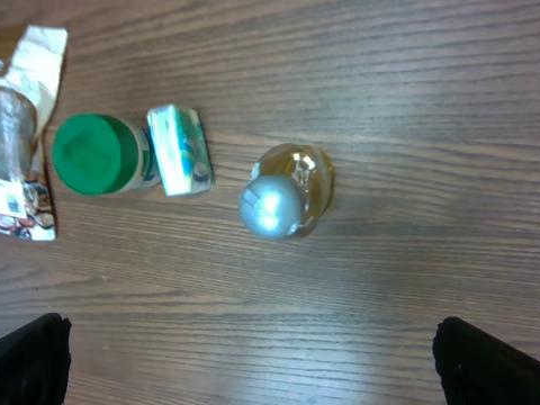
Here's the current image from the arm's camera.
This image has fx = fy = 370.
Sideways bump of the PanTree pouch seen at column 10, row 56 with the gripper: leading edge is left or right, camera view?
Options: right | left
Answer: left
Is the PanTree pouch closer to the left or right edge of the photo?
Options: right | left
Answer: left
